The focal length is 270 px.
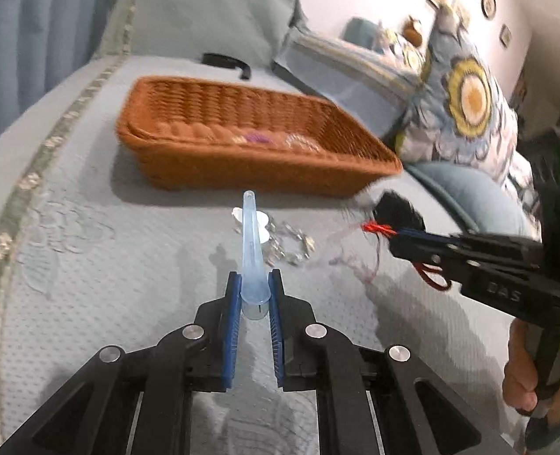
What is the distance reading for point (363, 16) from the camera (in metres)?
1.17

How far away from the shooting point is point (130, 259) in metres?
0.16

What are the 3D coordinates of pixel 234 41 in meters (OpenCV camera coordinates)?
(-0.171, -0.765, 0.913)

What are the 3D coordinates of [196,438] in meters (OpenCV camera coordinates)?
(-0.038, 0.106, 0.100)

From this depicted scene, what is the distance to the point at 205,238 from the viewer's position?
202mm

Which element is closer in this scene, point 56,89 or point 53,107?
point 53,107

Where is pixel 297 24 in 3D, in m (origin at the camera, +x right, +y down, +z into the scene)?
(0.103, -0.928, 0.988)

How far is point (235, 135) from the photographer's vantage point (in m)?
0.32

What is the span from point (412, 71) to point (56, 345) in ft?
2.76

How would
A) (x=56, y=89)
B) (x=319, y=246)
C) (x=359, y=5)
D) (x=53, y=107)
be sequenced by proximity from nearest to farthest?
(x=319, y=246) → (x=53, y=107) → (x=56, y=89) → (x=359, y=5)

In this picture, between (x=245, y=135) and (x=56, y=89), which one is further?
(x=56, y=89)

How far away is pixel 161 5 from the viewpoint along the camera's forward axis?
71.1 cm

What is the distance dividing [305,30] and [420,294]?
1.18 m

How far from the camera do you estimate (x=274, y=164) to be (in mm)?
222

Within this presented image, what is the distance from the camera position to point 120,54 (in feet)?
2.43

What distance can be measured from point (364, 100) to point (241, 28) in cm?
66.6

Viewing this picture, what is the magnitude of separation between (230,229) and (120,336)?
4.77 inches

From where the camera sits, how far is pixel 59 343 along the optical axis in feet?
0.34

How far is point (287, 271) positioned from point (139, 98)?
0.22 m

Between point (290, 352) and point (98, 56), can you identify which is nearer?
point (290, 352)

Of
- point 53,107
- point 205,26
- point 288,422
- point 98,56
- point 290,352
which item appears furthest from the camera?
point 205,26

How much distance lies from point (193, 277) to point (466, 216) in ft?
1.62

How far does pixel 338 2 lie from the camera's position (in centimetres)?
107.5
